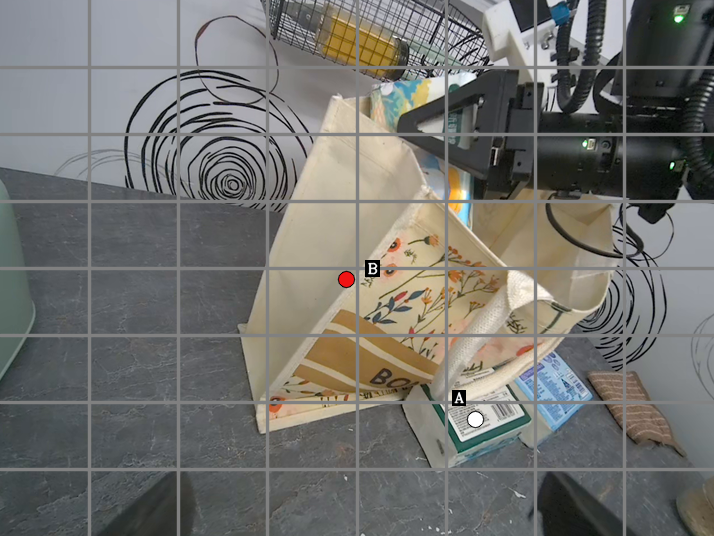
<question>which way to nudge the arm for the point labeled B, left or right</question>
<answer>Left for the point labeled B.</answer>
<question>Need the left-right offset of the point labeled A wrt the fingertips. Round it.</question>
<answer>Roughly 13 cm right for the point labeled A.</answer>
